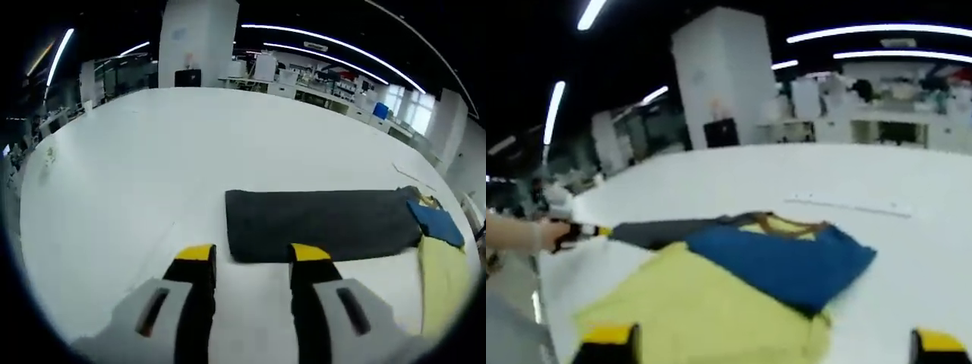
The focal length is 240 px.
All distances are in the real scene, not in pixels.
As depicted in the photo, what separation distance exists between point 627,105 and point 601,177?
4.430m

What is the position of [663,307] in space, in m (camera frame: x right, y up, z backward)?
(-0.101, -0.174, -0.298)

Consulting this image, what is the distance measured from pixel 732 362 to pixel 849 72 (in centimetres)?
660.7

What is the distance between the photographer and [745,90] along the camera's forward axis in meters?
2.965

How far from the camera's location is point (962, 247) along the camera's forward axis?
22.4 centimetres

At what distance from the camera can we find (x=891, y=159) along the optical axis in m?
0.678

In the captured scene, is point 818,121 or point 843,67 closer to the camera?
point 818,121

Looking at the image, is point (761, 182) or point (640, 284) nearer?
point (640, 284)

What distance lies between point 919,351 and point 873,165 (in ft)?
2.361

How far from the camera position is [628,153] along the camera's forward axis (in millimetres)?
5353

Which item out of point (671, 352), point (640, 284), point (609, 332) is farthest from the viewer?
point (640, 284)

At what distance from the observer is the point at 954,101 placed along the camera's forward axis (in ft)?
4.502

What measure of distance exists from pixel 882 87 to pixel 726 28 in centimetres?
433.6

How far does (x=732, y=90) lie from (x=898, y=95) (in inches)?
159.95

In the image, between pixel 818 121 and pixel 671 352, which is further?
pixel 818 121

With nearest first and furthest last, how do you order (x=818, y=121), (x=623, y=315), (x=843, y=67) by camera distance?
(x=623, y=315)
(x=818, y=121)
(x=843, y=67)

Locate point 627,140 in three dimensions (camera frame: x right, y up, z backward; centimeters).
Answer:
(-245.3, 105.3, -528.0)

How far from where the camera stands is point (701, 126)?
10.730 ft

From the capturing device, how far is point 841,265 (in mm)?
282

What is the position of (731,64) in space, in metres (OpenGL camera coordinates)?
(-0.027, 1.496, -2.754)

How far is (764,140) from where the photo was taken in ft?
10.461

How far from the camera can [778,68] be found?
4.841 m

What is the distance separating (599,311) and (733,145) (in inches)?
106.00
